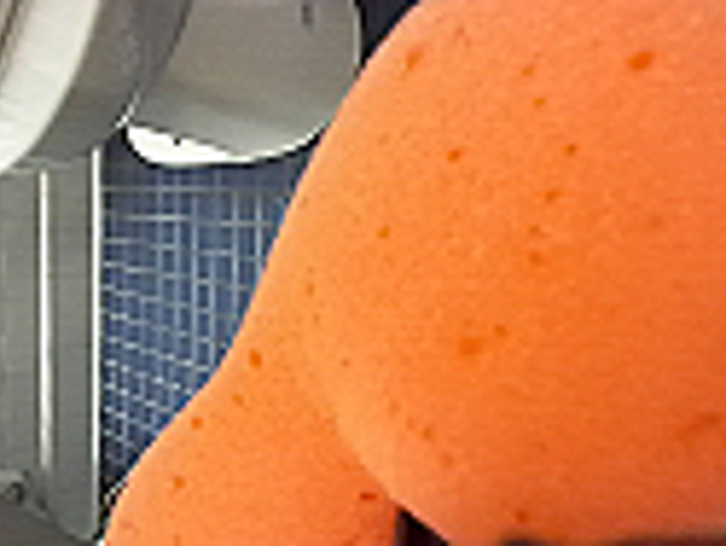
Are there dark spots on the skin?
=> Yes, quite a few.
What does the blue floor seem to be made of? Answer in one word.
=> Tile
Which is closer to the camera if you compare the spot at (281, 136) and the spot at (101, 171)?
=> the spot at (281, 136)
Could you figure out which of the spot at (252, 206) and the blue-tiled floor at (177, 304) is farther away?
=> the blue-tiled floor at (177, 304)
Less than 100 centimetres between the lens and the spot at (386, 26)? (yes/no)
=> yes
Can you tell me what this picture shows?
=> A close-up of bare skin dotted with brown spots fills much of the picture, with blue floor tiles and pale, rounded fixtures behind it.
